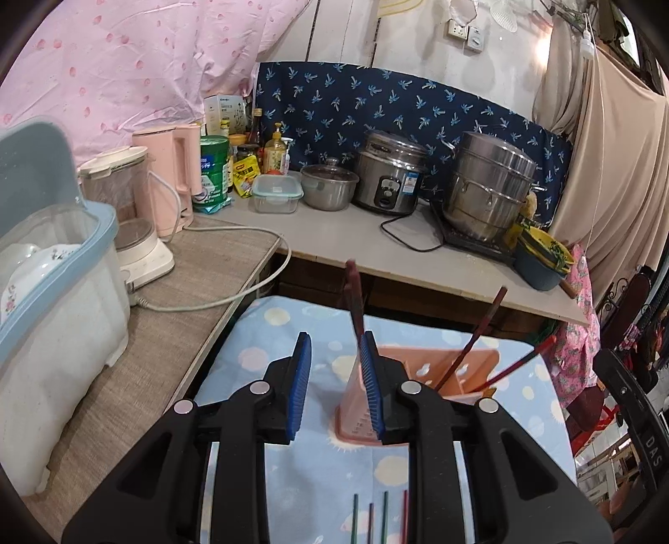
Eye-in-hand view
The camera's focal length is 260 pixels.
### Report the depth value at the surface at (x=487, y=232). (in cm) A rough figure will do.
approx. 71 cm

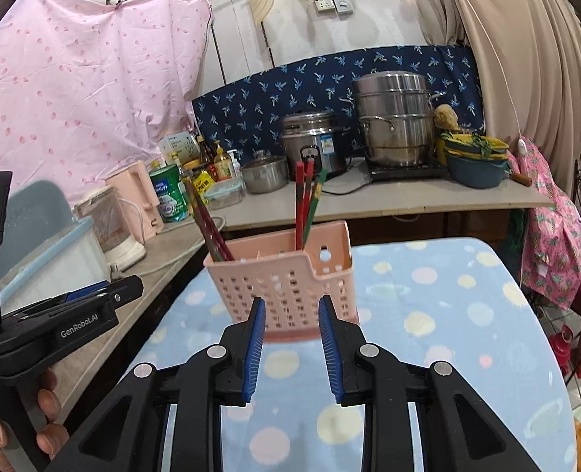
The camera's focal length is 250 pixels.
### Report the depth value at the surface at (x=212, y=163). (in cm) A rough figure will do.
approx. 107 cm

